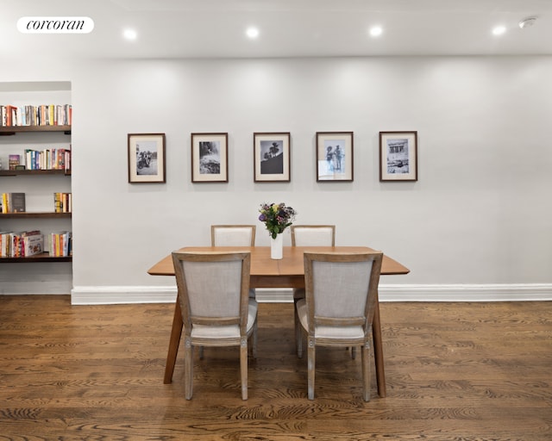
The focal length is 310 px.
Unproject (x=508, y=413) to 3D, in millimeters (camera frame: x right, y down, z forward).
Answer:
(1334, 1107, 1793)

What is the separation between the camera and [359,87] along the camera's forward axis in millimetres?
3744

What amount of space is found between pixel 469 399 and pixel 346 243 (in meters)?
2.07

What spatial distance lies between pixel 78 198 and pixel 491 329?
4684mm

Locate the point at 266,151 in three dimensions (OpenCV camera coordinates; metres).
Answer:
(-0.11, -0.83, 3.75)

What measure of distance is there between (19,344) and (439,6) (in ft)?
15.4

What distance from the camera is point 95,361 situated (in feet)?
7.82

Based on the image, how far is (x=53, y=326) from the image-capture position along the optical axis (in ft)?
10.0

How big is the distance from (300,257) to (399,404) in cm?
115

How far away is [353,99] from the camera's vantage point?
3748 mm

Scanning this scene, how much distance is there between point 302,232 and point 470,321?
1.92 m

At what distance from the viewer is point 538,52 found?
12.0ft

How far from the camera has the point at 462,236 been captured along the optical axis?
149 inches

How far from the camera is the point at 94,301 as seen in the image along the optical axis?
3.76m

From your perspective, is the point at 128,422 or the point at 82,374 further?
the point at 82,374

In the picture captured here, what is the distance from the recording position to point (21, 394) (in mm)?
1980

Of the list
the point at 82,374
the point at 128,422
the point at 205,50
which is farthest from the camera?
the point at 205,50

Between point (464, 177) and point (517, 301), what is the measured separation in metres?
1.62

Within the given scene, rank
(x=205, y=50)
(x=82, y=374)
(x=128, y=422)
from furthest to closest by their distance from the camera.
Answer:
(x=205, y=50) → (x=82, y=374) → (x=128, y=422)

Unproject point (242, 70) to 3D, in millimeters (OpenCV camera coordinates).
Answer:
(-397, -1801, 3736)

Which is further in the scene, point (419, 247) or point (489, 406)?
point (419, 247)

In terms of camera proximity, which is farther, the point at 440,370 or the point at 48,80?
the point at 48,80

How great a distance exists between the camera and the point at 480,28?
3.13 meters
